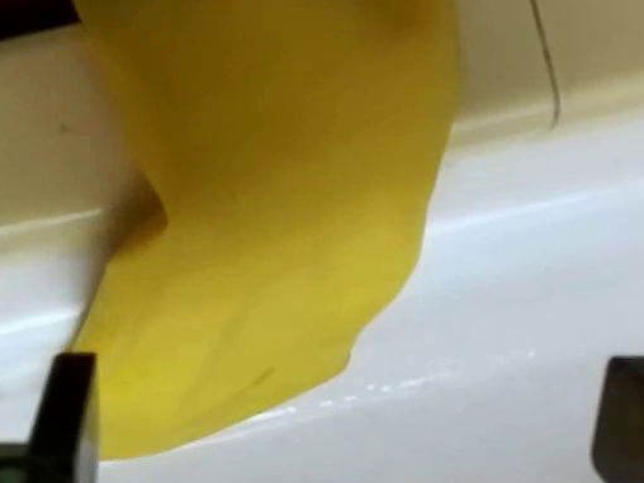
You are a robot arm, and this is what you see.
the point at (209, 440) vs the point at (213, 74) depth delta ... 0.188 m
camera range to the point at (214, 61) ... 0.219 m
the point at (213, 74)–the point at (214, 61) distance ... 0.003 m
